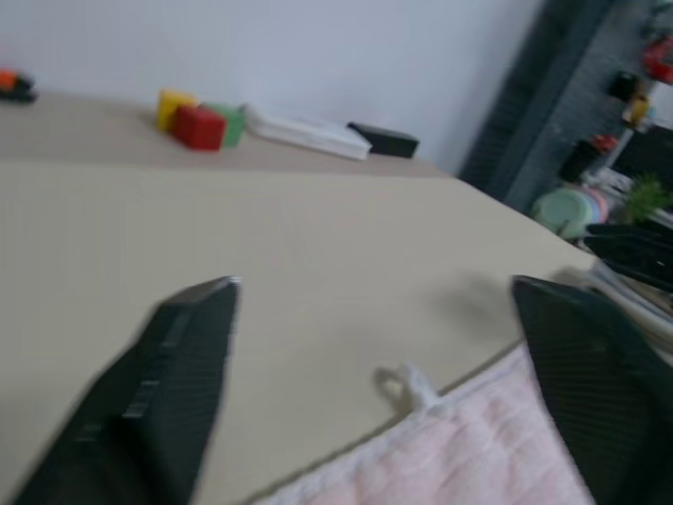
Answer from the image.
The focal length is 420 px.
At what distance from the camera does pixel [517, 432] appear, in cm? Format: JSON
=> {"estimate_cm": 23.0}
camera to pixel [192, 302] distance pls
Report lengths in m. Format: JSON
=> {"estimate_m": 0.079}
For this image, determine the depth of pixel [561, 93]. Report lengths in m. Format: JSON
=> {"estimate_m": 1.011}
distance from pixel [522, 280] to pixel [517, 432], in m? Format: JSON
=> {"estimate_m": 0.173}
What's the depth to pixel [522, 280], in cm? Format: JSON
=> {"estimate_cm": 9.7}
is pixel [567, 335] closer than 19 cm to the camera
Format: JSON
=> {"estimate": true}
